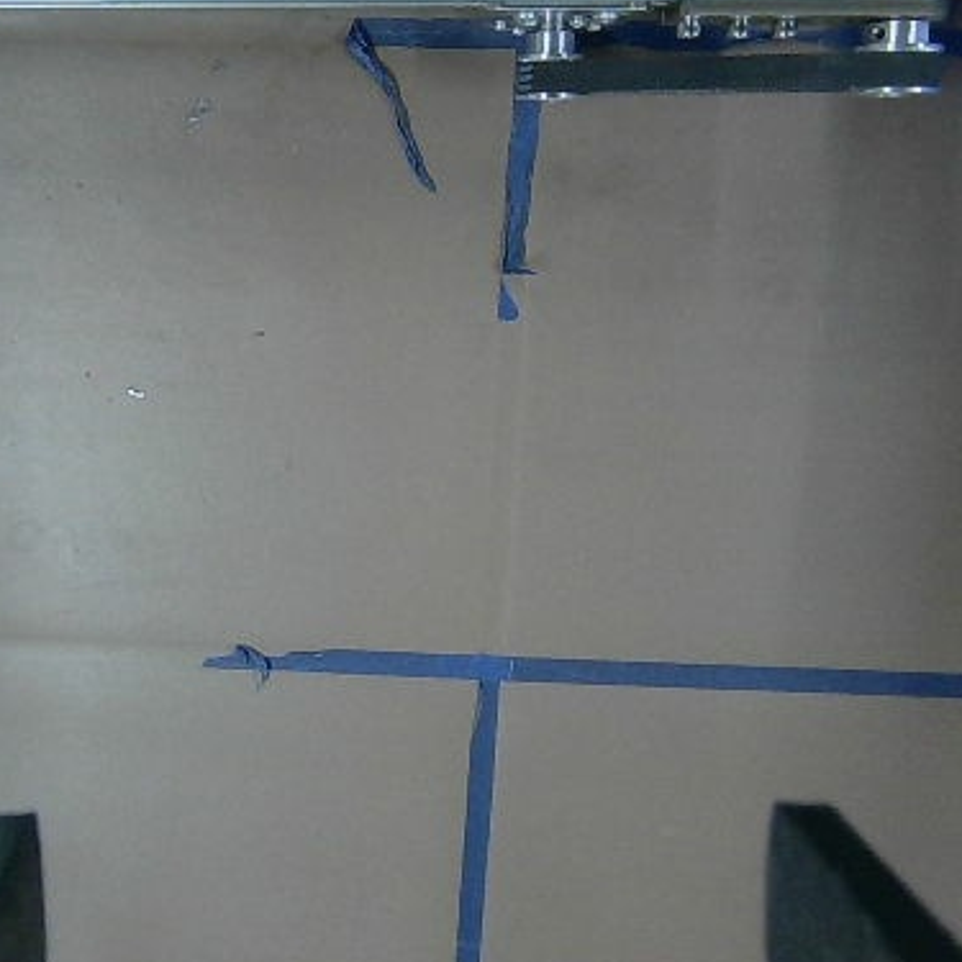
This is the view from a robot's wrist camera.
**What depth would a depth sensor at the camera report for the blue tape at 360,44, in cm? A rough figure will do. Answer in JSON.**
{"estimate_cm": 43}

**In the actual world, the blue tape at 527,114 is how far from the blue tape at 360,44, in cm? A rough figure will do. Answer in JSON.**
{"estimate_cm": 7}

